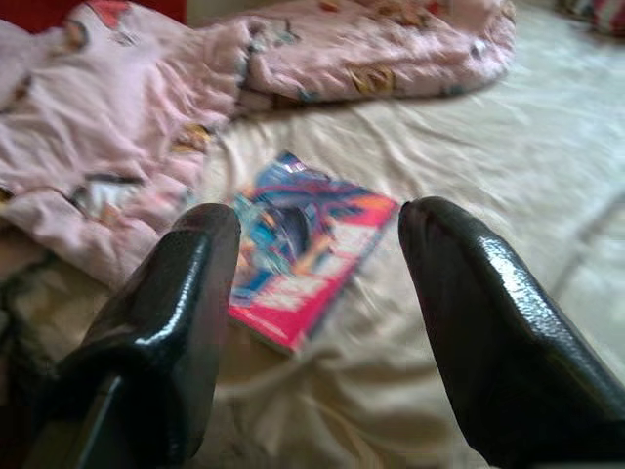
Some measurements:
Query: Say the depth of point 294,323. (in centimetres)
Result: 31.0 centimetres
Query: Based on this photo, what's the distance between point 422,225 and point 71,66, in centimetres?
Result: 51.7 centimetres
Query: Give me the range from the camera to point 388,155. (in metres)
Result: 0.520 metres
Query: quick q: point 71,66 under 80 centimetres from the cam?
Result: yes
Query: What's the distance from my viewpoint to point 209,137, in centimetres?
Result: 52.4 centimetres
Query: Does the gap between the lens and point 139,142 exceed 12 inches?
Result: yes
